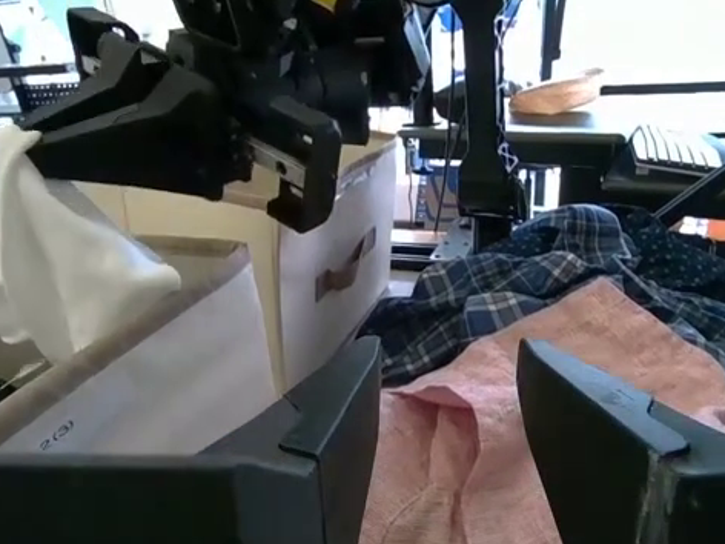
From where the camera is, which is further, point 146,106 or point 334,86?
point 334,86

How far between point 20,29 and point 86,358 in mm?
4558

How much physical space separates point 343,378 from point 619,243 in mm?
502

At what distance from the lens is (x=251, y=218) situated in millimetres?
380

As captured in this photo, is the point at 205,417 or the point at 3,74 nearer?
the point at 205,417

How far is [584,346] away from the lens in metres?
0.39

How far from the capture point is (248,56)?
0.24m

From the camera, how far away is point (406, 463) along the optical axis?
14.28 inches

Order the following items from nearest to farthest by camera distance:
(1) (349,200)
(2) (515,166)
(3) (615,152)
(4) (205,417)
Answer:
1. (4) (205,417)
2. (1) (349,200)
3. (2) (515,166)
4. (3) (615,152)

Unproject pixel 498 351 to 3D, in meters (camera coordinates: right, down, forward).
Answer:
(0.111, 0.064, 0.398)

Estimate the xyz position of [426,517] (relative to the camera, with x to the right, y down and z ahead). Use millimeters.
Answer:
(45, 173, 346)

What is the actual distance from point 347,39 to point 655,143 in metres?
0.79

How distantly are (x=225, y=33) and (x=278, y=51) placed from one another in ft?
0.08

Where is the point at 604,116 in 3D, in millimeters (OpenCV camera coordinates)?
(507, -327, 1010)

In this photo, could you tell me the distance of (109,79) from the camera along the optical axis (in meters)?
0.24

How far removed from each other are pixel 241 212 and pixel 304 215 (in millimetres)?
158

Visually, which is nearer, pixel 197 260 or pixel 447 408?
pixel 197 260

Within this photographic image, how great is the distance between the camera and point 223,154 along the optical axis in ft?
0.81

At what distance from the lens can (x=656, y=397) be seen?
1.131ft

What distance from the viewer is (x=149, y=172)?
0.758 ft

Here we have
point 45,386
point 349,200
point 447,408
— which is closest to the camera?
point 45,386

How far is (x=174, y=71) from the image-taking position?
0.781 feet

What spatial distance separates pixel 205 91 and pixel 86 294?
0.10 meters
